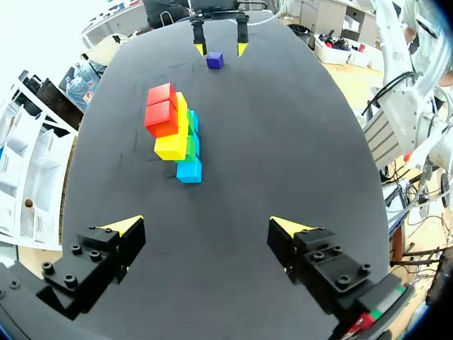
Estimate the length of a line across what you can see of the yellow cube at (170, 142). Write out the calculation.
Actual size ≈ 3.8 cm
Edges: (155, 142), (186, 142)
Size in the image = 186 - 155 = 31 px
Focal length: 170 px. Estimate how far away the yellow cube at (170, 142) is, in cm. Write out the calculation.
Depth = focal length × actual size / size in the image = 170 × 3.8 / 31 = 20.8 cm
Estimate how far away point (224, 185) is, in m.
0.255
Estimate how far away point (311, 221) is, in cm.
20.2
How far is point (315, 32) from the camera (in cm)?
120.1
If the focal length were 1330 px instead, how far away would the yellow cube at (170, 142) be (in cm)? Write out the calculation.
Depth = focal length × actual size / size in the image = 1330 × 3.8 / 31 = 163.0 cm
